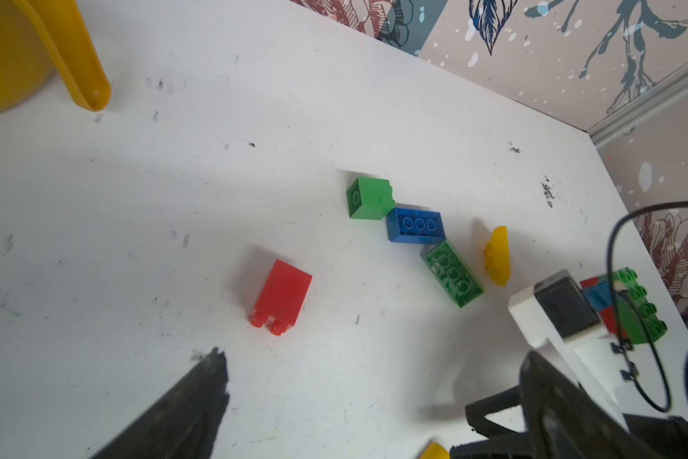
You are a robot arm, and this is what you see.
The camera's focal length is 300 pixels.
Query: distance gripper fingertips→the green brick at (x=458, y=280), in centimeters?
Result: 25.3 centimeters
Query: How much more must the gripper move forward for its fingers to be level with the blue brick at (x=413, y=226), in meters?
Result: 0.221 meters
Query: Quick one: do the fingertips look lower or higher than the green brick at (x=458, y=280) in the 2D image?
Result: lower
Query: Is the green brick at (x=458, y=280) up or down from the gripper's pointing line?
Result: down
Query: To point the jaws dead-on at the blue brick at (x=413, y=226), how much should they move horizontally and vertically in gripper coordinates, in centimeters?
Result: right: 4.7 centimeters; down: 9.2 centimeters
